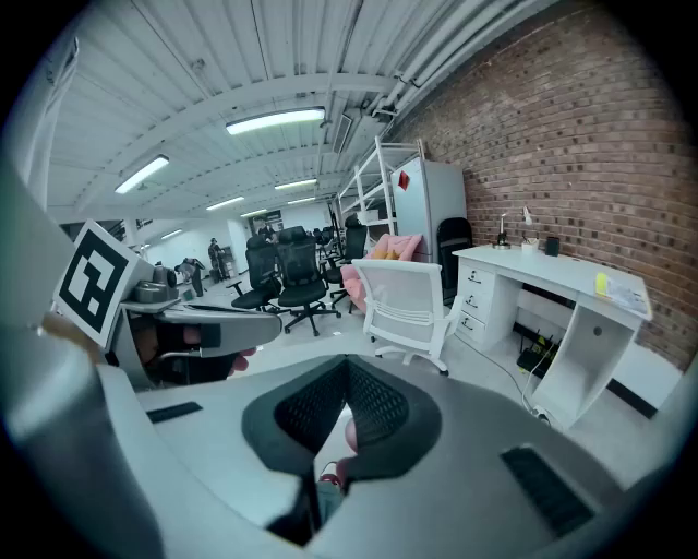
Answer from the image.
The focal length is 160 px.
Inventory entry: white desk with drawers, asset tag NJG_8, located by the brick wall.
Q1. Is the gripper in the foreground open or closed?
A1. The gripper is open.

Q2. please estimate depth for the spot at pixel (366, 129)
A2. Looks like 234 centimetres.

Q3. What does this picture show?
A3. A fisheye view from a gripper shows a large office or workshop space with a brick wall, a white desk, several rolling chairs and strip lights on a white ceiling.

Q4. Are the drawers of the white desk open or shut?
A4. The desk's drawers are shut.

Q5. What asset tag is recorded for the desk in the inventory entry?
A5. The recorded asset tag is NJG_8.

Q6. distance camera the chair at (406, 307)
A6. Its depth is about 83 centimetres.

